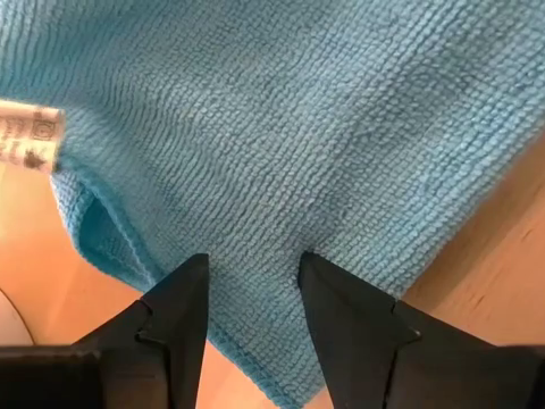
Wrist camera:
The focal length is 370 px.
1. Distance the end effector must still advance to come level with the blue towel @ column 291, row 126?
0.5cm
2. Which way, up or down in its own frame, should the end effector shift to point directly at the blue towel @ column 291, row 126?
up
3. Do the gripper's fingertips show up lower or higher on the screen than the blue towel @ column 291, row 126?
lower
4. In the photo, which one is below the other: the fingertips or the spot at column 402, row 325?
the spot at column 402, row 325
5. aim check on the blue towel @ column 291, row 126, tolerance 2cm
nope
